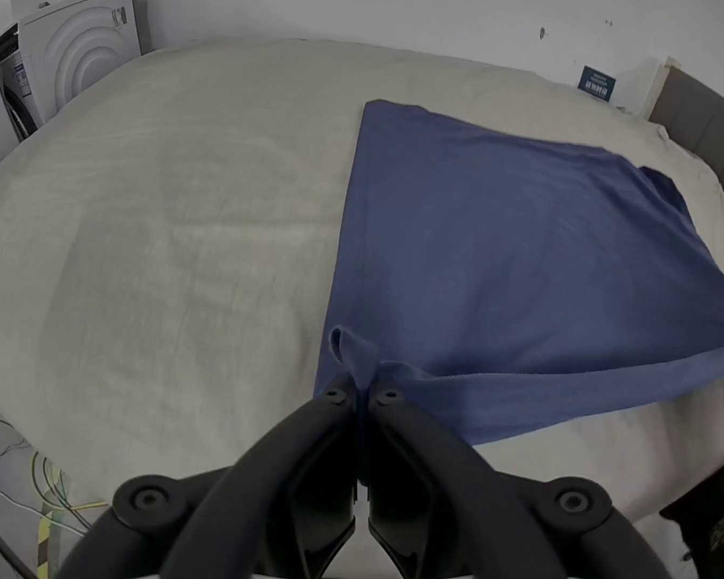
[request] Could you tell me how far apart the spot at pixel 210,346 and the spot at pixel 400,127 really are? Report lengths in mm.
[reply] About 335 millimeters.
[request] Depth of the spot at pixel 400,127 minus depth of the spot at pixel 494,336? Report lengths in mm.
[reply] About 158 millimeters.
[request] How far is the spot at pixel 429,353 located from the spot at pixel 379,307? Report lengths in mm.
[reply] About 48 millimeters.
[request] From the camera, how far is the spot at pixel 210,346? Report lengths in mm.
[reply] About 199 millimeters.
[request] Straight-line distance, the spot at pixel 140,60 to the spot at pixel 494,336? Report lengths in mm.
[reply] About 1190 millimeters.
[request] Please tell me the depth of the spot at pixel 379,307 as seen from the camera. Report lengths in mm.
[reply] About 214 millimeters.
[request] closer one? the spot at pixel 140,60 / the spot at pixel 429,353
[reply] The spot at pixel 429,353.
